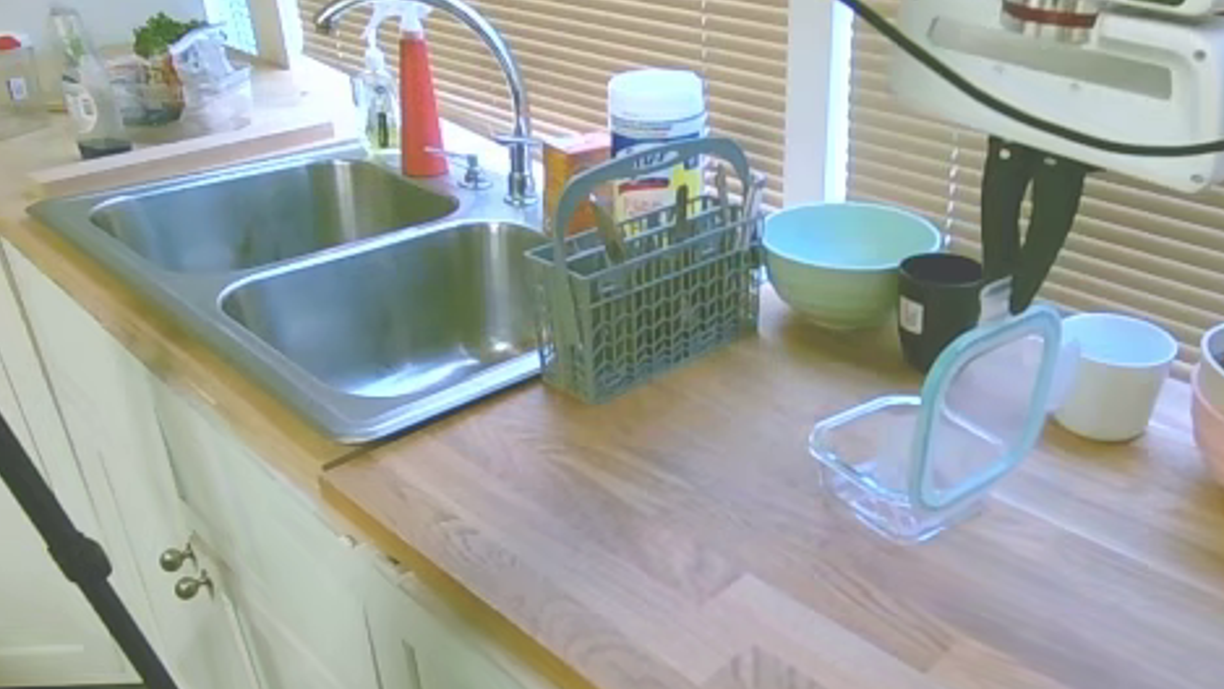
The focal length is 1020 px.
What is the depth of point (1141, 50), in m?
0.468
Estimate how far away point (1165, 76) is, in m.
0.464
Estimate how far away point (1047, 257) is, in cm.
56.3
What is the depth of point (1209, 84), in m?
0.443
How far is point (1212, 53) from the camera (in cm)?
43.6
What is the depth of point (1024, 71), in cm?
51.4
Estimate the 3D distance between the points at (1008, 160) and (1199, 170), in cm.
10.8
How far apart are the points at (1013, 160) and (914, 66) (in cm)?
7.8
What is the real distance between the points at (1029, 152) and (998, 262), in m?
0.065
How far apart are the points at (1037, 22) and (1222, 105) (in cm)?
9.5
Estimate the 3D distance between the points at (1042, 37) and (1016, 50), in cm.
1.6
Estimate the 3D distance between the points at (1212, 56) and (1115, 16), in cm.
4.7
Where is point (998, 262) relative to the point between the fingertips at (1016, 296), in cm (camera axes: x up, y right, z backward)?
1.8, -1.4, 1.2
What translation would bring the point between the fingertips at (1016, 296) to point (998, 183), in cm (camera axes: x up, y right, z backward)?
5.8, -1.8, 3.0
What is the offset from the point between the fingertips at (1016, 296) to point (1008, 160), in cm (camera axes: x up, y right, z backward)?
6.9, -1.5, 4.0
